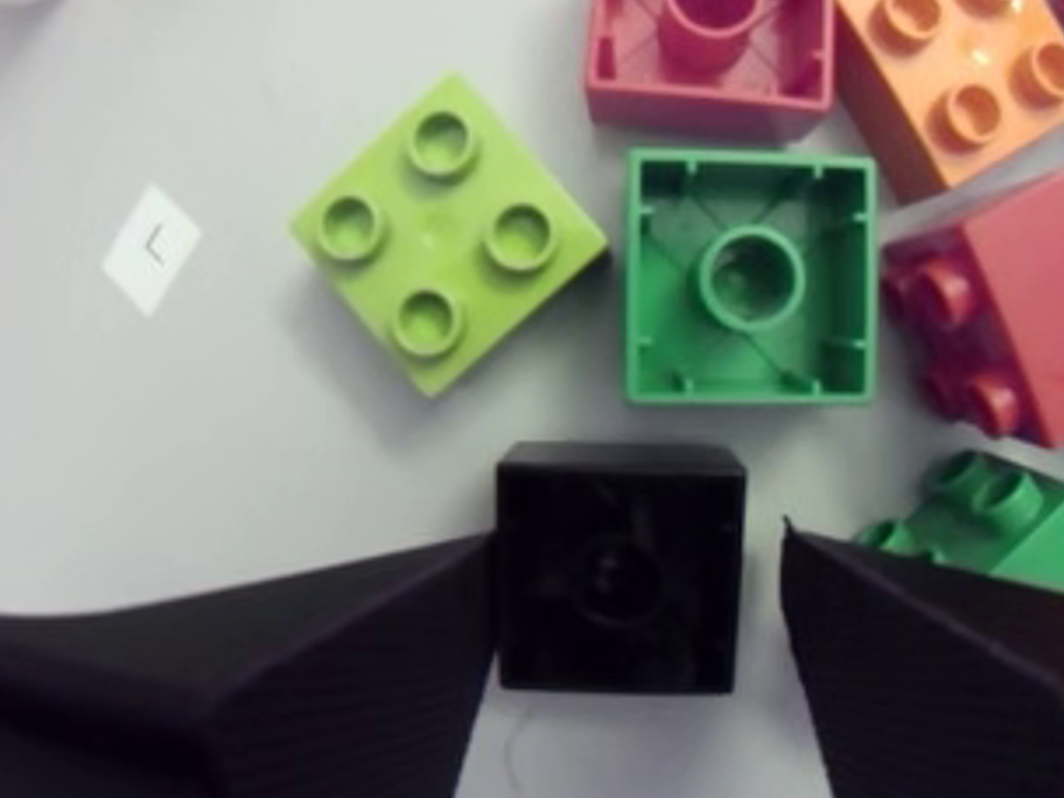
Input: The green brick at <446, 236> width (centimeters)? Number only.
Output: 3.0
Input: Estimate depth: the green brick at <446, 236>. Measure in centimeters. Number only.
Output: 9.9
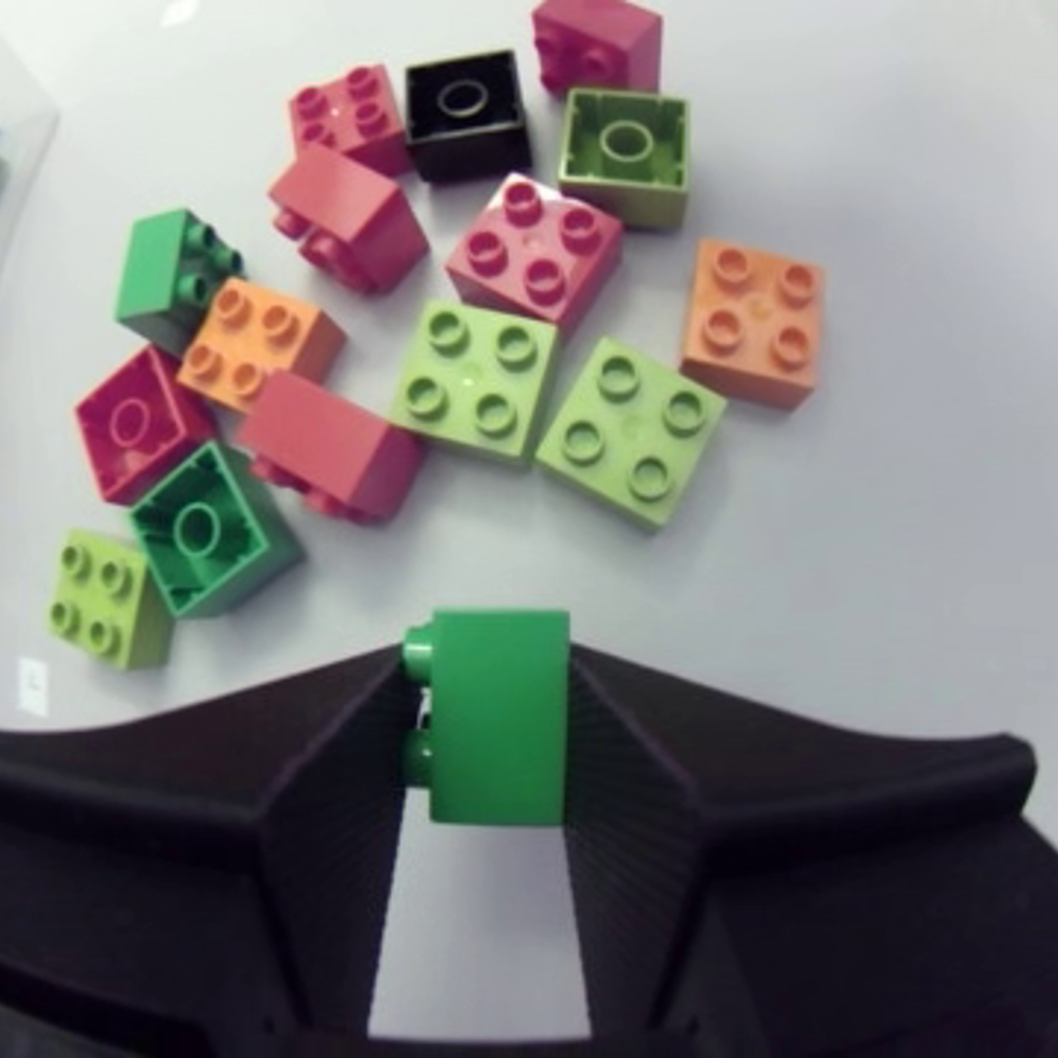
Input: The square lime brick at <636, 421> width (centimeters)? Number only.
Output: 3.1
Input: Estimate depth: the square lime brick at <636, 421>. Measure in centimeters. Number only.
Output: 13.9
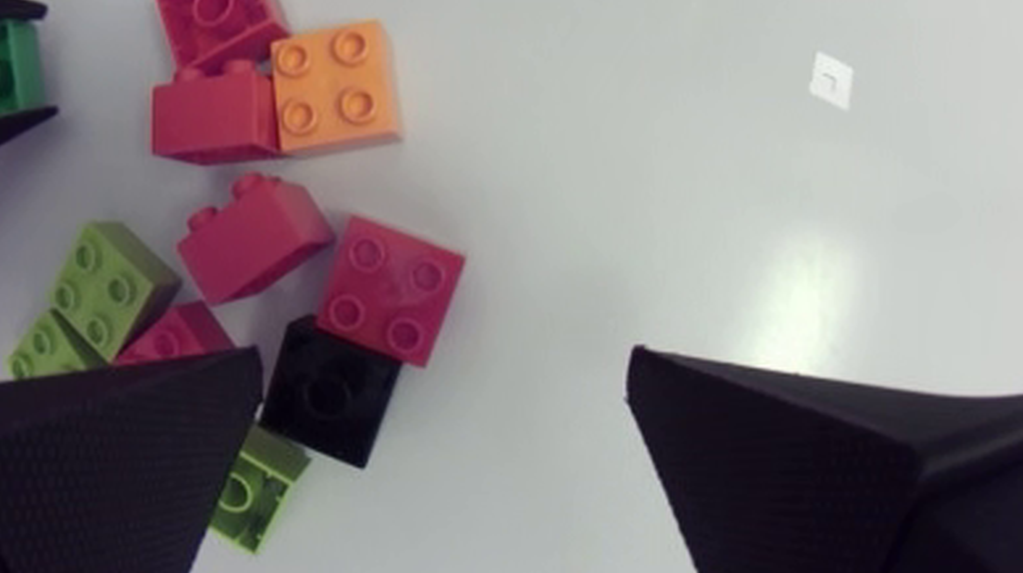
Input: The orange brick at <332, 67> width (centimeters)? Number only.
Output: 3.1
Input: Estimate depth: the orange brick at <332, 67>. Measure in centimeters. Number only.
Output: 15.3
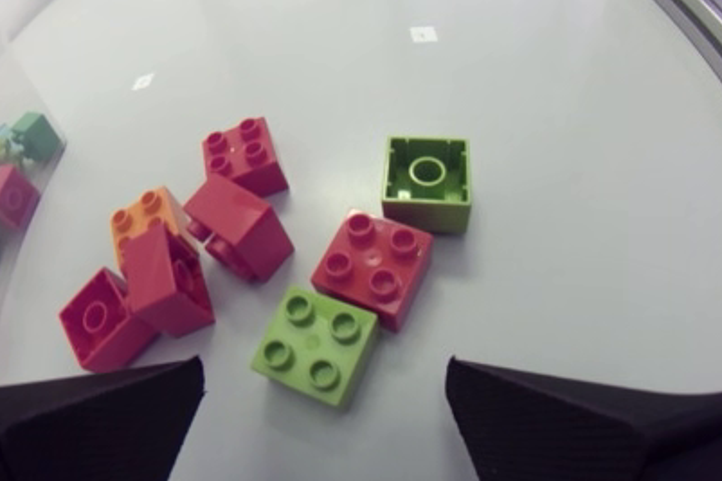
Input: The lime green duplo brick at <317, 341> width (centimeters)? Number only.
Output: 3.3
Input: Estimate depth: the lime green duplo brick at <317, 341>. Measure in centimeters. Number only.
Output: 12.6
